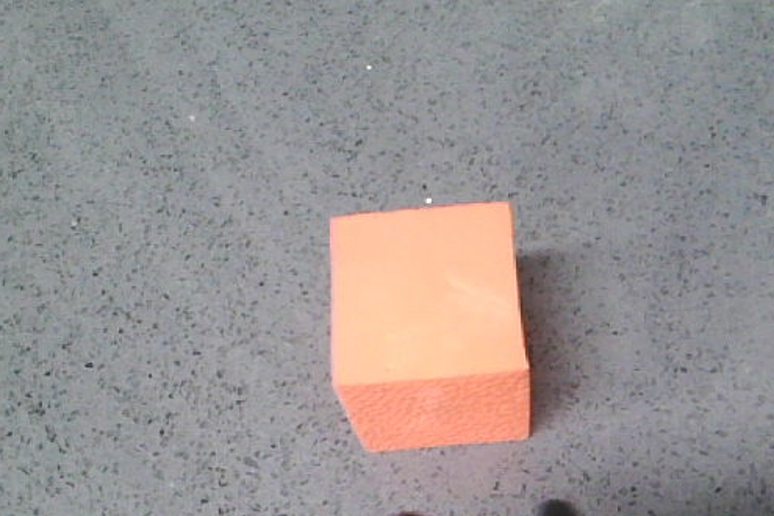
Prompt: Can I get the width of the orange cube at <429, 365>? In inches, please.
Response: 2.2 inches

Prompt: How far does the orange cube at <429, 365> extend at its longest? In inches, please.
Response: 3.2 inches

